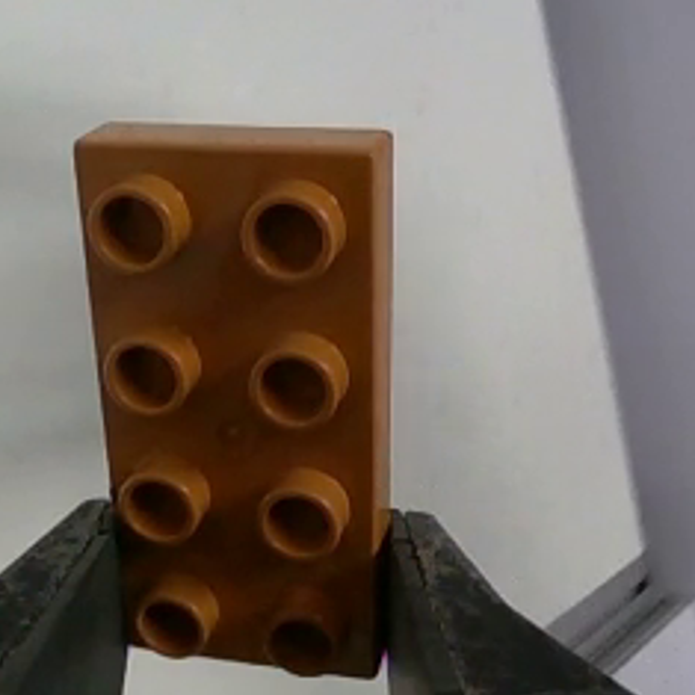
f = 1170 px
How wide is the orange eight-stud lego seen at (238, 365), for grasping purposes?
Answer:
3.1 centimeters
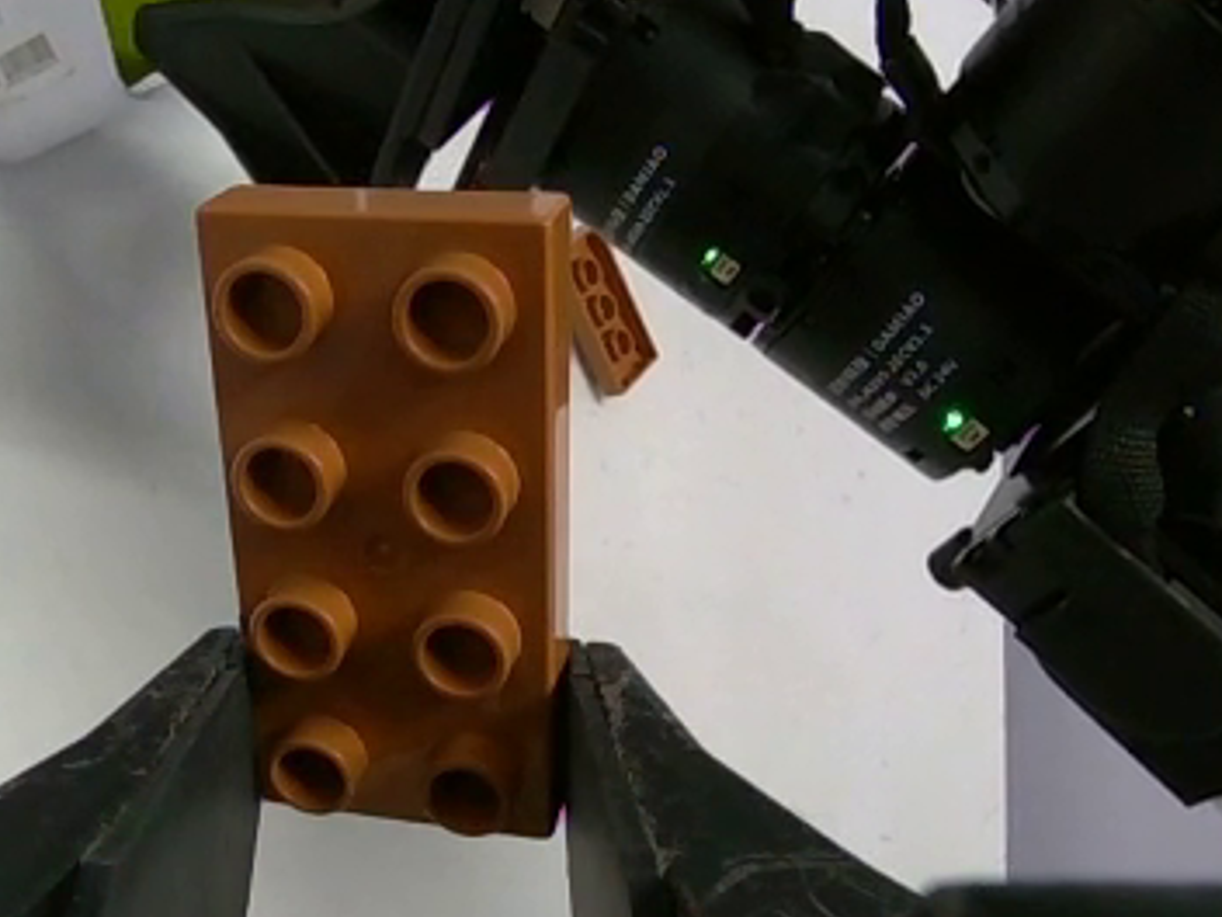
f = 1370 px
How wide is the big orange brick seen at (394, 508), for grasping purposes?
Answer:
3.1 centimeters
